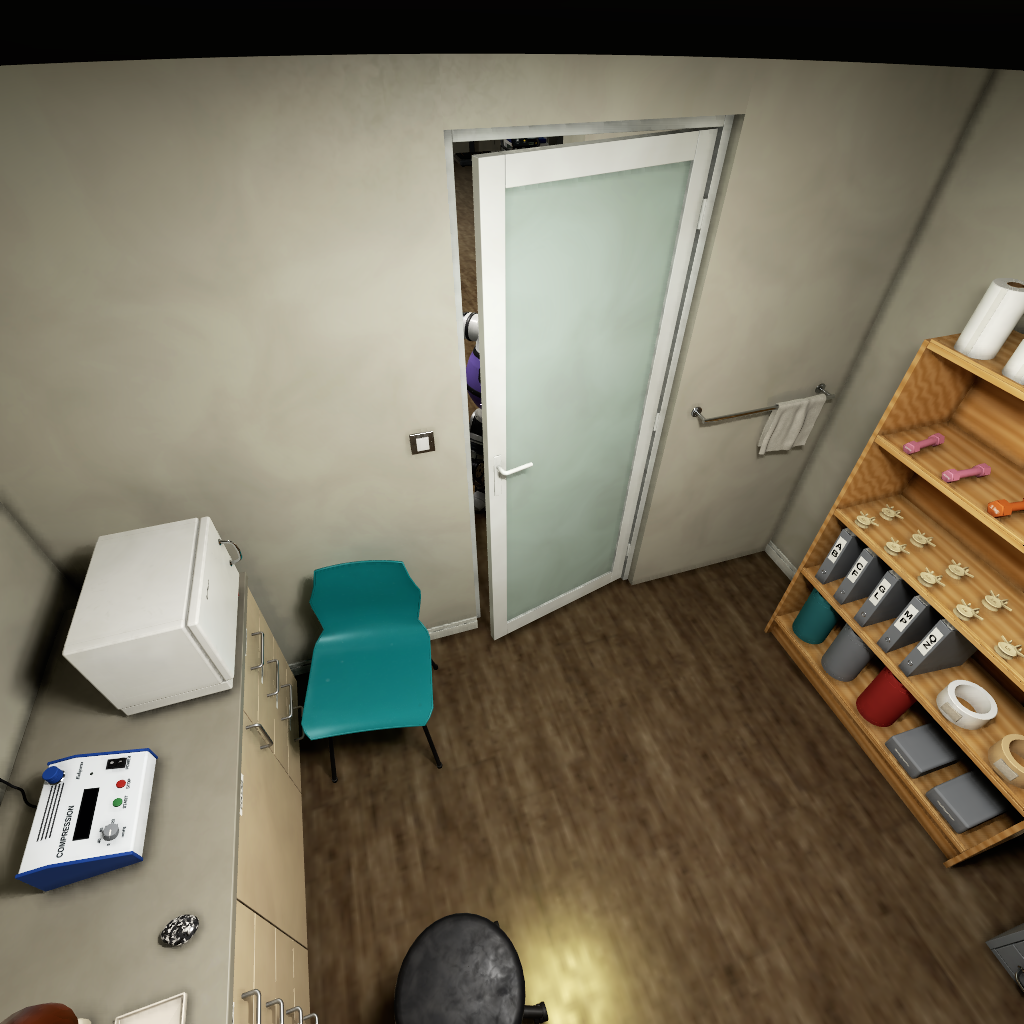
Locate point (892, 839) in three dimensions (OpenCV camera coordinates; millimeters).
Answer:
(1465, 1261, 2124)

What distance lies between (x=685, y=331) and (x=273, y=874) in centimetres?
224.1

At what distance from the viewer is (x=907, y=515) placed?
2189 millimetres

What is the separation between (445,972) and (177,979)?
0.615m

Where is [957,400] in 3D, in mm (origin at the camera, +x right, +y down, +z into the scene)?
(1588, -398, 1966)

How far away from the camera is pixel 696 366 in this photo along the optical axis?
213.1cm

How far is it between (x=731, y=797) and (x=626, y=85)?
2.471 m

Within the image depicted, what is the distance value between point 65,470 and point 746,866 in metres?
2.671

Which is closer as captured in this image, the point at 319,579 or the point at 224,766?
the point at 224,766

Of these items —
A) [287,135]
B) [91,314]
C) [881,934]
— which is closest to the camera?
[287,135]

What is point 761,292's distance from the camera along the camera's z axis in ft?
6.543

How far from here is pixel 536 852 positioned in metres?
2.087

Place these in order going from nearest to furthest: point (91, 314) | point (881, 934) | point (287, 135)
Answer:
point (287, 135), point (91, 314), point (881, 934)

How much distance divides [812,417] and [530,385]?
4.457ft

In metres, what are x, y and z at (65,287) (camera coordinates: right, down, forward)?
(-1.092, -0.549, 1.349)

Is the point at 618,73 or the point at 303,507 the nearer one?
the point at 618,73

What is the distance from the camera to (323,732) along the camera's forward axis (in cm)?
195.6

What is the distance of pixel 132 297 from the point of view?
1.406 m

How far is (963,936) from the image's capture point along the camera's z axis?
1907 millimetres

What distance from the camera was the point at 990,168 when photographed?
177.0 centimetres

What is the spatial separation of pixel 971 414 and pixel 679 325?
1.069 meters

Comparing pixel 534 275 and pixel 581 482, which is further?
pixel 581 482

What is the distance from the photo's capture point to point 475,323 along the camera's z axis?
2577 mm
